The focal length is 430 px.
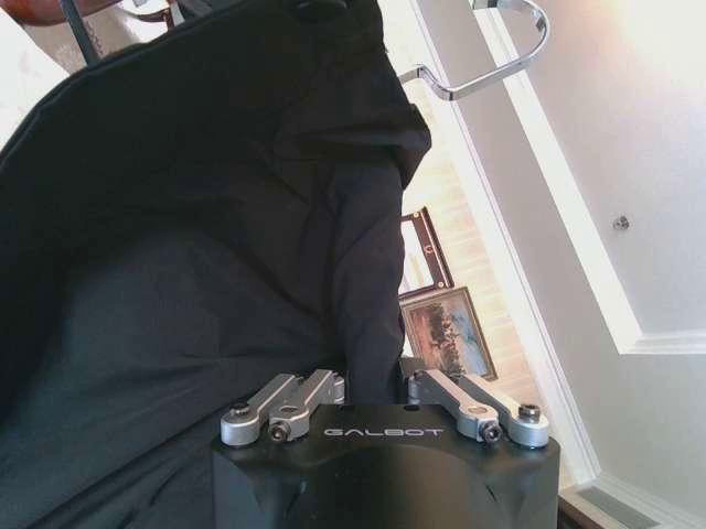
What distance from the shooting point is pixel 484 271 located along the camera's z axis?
380.7cm

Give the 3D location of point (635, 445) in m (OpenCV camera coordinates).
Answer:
(1.888, 1.172, 2.803)

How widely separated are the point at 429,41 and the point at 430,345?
297.0 cm

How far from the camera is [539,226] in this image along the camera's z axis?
319.8cm

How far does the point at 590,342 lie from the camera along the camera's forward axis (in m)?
2.979

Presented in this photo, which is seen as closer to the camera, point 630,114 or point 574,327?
point 630,114

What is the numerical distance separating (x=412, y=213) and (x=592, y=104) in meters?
1.773

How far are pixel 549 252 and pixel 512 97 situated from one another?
3.790 feet

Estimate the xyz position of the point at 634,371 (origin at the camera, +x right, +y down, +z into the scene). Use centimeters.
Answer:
(172.5, 62.9, 257.3)

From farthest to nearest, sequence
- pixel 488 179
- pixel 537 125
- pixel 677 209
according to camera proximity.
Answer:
pixel 488 179 > pixel 537 125 > pixel 677 209

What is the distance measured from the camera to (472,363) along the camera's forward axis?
11.890 ft

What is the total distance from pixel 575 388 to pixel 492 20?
2901 millimetres

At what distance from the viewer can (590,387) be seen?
10.400ft

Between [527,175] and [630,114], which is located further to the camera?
[527,175]

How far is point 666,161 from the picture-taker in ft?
6.661

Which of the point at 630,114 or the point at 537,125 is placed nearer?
the point at 630,114

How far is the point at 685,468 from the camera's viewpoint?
2392 millimetres

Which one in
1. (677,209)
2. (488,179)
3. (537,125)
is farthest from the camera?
(488,179)

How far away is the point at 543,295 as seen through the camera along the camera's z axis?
11.522 ft

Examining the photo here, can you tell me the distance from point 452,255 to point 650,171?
1.838m

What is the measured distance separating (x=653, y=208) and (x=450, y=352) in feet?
6.295

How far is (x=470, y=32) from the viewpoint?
3.357 m

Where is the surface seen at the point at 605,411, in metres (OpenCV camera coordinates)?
(1.846, 1.037, 3.074)
